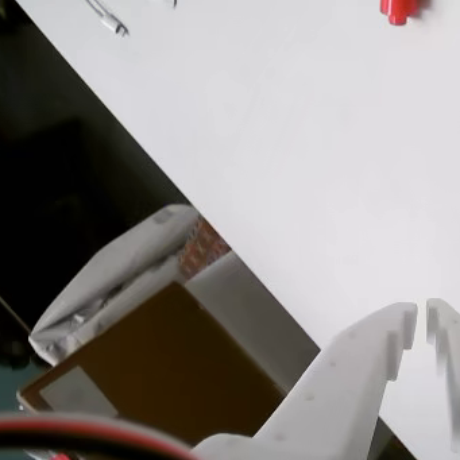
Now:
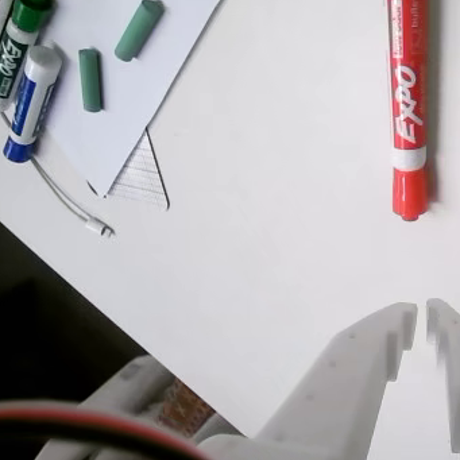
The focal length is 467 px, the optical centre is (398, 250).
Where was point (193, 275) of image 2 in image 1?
[198, 85]
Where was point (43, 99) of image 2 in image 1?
out of view
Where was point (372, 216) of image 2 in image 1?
[365, 22]
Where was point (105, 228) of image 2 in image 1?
[120, 26]
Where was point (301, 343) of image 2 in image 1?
[294, 168]
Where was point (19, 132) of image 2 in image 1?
out of view
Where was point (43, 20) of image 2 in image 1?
out of view
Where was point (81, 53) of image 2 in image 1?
out of view
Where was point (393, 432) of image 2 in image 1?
[371, 269]
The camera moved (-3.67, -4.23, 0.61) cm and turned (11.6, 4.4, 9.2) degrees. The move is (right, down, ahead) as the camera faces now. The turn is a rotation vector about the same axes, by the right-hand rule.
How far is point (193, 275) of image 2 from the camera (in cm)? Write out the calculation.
Match in image 1: (198, 85)
Lens distortion: small
Without the rotation = (198, 85) rotated by (-11.6, -4.4, -9.2) degrees = (147, 217)
Disparity in y = 217 - 275 = -58 px
Pixels from centre = 217 - 250 = -33 px
Depth = (focal length * move down - pixels from centre * move ahead) / disparity = (467 * (-4.23) - (-33) * 0.61) / (-58) = (-1975.41 - (-20.13)) / (-58) = -1955.28 / (-58) = 33.7 cm
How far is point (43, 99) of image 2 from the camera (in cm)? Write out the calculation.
Match in image 1: out of view, so can't triangulate
Estimated depth: about 29.0 cm
